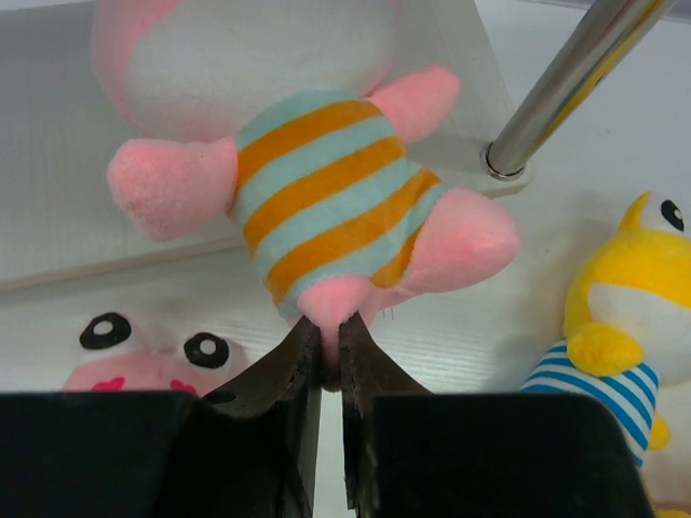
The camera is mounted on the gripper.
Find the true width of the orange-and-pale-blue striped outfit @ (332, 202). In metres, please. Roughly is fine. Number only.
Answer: 0.06
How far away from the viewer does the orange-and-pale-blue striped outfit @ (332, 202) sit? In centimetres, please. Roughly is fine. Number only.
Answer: 14
